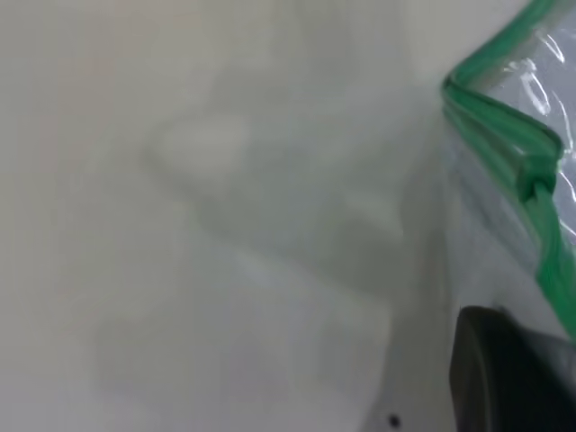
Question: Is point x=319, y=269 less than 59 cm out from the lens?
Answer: yes

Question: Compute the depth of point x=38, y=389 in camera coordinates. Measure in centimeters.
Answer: Close to 21.8 cm.

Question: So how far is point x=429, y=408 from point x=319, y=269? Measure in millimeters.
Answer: roughly 71 mm

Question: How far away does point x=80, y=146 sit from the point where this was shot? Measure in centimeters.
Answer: The depth is 27.5 cm.

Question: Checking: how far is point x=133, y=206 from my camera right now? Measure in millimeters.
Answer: Around 258 mm.

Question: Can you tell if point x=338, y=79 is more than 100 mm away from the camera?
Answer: yes

